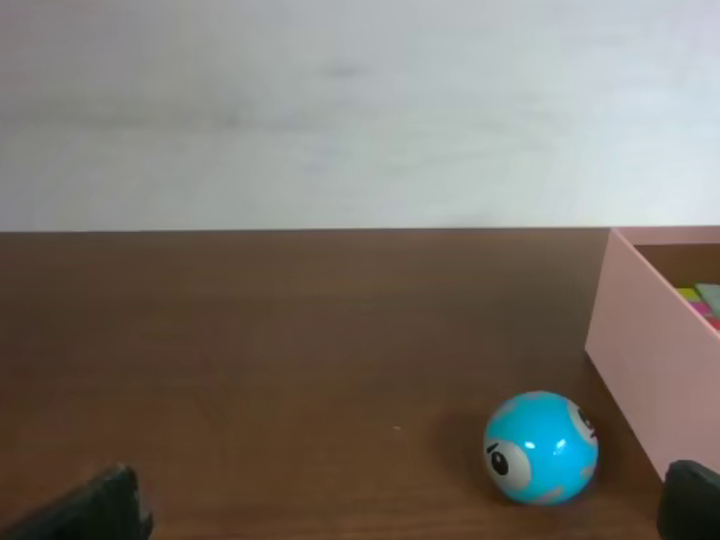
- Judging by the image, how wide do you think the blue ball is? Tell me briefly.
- That'd be about 5.6 cm.
